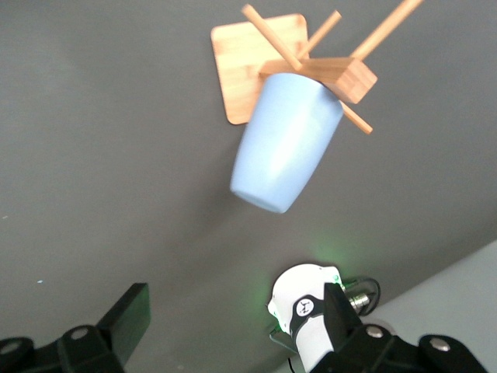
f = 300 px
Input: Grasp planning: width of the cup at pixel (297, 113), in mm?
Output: Somewhere near 71 millimeters.
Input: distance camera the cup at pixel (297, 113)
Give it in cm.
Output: I'd estimate 24.2 centimeters.
